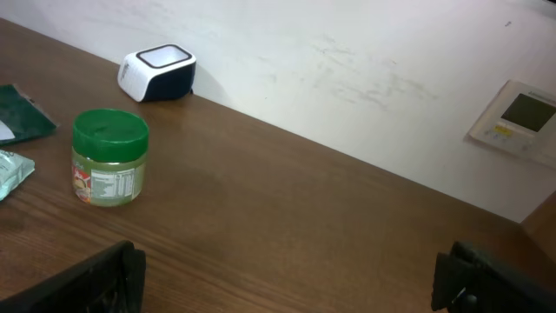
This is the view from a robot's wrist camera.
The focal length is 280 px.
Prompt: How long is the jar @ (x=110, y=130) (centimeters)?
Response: 10 centimeters

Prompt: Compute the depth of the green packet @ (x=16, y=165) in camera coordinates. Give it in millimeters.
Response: 267 millimeters

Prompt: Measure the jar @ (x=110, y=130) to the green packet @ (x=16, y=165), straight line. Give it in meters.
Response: 0.10 meters

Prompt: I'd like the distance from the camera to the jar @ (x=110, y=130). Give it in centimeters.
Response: 27 centimeters

